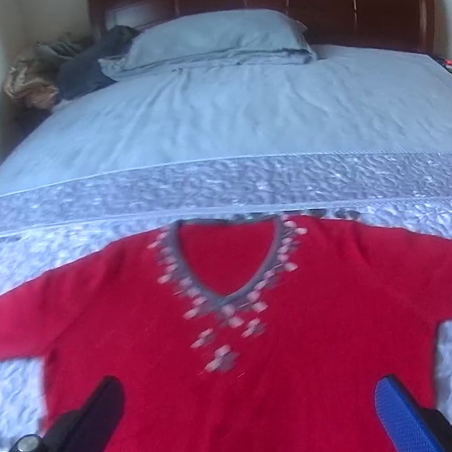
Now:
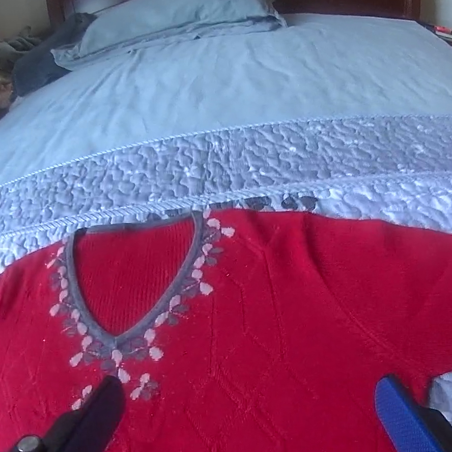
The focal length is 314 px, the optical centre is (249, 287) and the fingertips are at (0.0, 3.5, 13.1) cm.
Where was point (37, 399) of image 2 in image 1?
[156, 343]
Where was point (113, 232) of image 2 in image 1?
[210, 225]
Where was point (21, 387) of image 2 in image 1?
[136, 336]
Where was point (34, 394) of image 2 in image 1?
[152, 339]
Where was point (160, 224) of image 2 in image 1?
[247, 222]
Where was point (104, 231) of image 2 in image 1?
[202, 223]
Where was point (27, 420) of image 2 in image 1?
[146, 361]
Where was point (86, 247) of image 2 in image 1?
[188, 234]
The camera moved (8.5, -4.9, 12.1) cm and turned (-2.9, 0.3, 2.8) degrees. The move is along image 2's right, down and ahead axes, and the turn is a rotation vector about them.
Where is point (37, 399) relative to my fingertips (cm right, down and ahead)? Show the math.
Match in image 1: (156, 343)
Lens distortion: too large to triangulate
Depth ~ 21.4 cm
Right of the camera ~ -18.4 cm
Down from the camera ~ 9.7 cm
From the fingertips = (right, down, depth) - fingertips = (-18.4, 9.7, 21.4) - (0.0, 3.5, 13.1) = (-18.4, 6.2, 8.3) cm
Between the fingers? no
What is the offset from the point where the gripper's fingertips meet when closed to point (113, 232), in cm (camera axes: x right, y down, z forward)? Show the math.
Match in image 1: (210, 225)
Lens distortion: too large to triangulate
Depth ~ 31.7 cm
Right of the camera ~ -14.9 cm
Down from the camera ~ -6.1 cm
From the fingertips = (right, down, depth) - fingertips = (-14.9, -6.1, 31.7) - (0.0, 3.5, 13.1) = (-14.9, -9.6, 18.6) cm
Between the fingers? no
